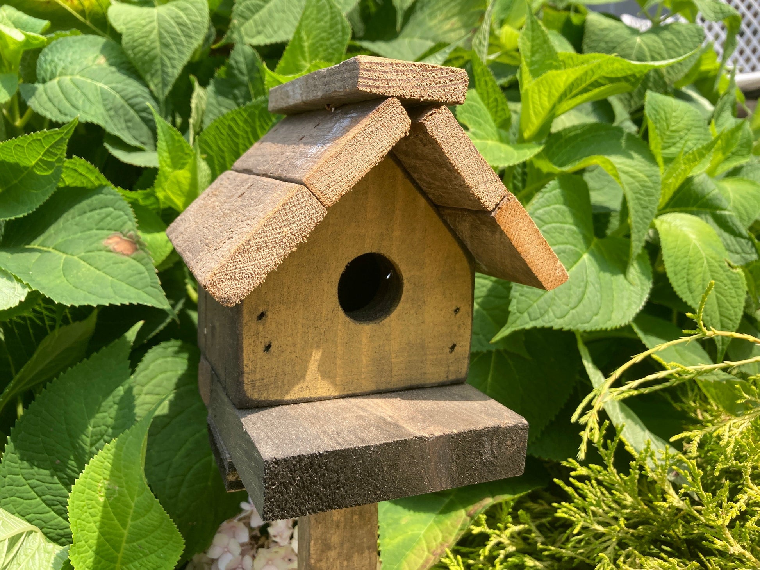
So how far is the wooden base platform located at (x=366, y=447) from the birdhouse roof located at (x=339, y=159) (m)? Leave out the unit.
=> 0.116
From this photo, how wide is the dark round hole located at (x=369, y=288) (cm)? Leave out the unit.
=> 3.2
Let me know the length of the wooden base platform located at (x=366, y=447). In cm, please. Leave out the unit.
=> 12.6
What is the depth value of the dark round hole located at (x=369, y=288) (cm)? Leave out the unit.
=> 49.6
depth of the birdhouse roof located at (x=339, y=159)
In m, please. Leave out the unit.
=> 0.380
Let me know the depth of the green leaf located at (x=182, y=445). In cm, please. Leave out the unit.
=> 55.2
